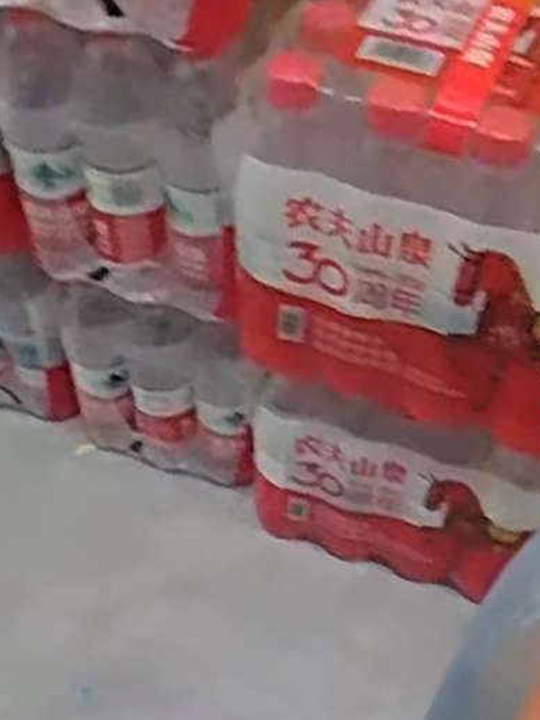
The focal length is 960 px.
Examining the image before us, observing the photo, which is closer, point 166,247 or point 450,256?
point 450,256

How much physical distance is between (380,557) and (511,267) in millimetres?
377

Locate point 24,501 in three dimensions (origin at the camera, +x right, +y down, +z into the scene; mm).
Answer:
(-230, 132, 892)

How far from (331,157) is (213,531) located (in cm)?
42.9

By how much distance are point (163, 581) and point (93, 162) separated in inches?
14.79

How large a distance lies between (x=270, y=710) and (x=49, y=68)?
0.521 metres

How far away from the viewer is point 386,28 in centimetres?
62.0

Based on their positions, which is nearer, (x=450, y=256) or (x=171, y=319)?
(x=450, y=256)

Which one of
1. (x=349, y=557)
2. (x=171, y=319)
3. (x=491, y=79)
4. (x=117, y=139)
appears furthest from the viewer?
(x=349, y=557)

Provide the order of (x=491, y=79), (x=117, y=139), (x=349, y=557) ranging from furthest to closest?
1. (x=349, y=557)
2. (x=117, y=139)
3. (x=491, y=79)

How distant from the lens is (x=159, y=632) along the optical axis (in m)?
0.825

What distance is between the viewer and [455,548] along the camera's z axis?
31.71 inches

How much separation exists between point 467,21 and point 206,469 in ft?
1.579

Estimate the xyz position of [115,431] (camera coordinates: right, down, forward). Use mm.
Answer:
(-150, 70, 934)

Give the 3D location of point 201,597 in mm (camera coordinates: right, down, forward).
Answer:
(-62, 214, 855)

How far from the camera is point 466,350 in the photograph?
626 mm

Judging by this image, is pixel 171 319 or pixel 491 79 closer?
pixel 491 79

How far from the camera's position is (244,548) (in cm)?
89.3

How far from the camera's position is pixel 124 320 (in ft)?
2.751

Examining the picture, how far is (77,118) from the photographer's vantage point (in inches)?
27.11

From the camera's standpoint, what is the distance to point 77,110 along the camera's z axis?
0.686 meters

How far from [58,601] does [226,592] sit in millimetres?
150

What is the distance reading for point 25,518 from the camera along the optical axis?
2.877 feet
